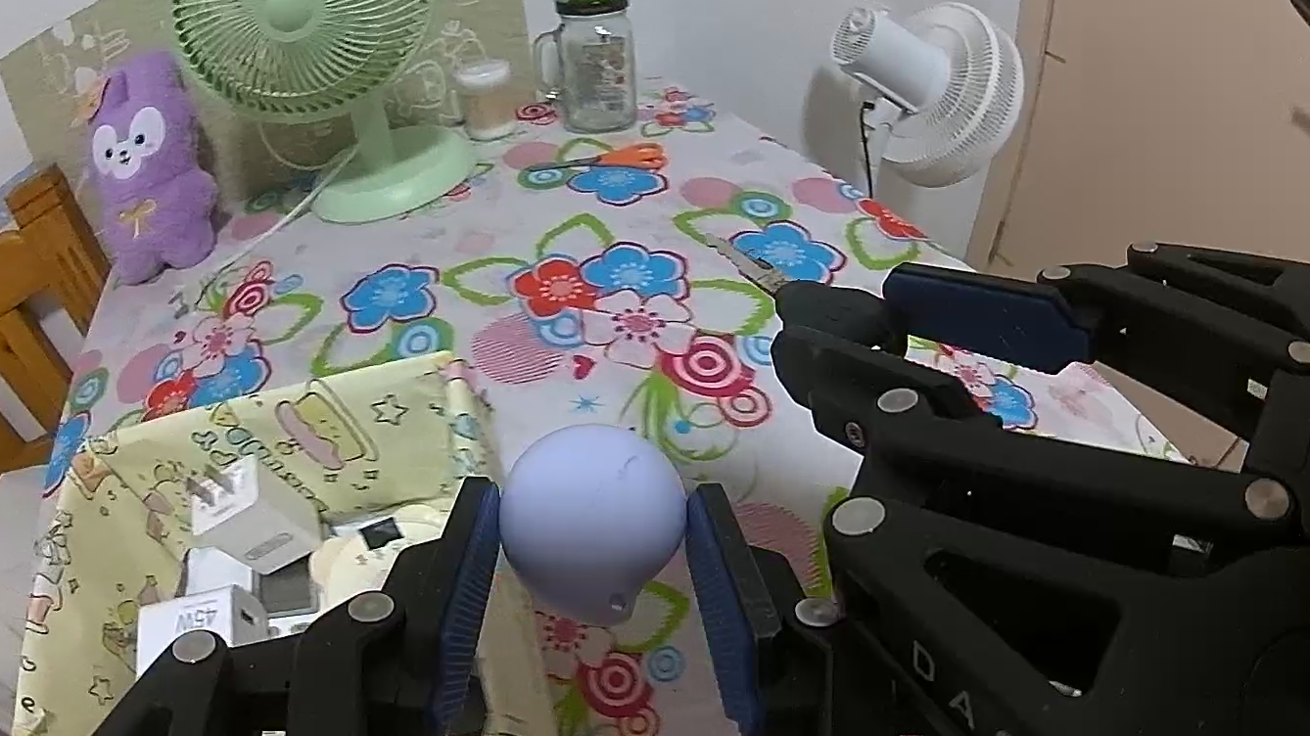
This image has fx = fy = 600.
For the pale yellow cartoon-print fabric box located at <376, 439> to be centred across the width of the image, it must move to the right.
Carrying the pale yellow cartoon-print fabric box located at <376, 439> to the ball means a horizontal move to the right in the frame.
Pushing the pale yellow cartoon-print fabric box located at <376, 439> to the ball moves it, in depth from the camera, closer
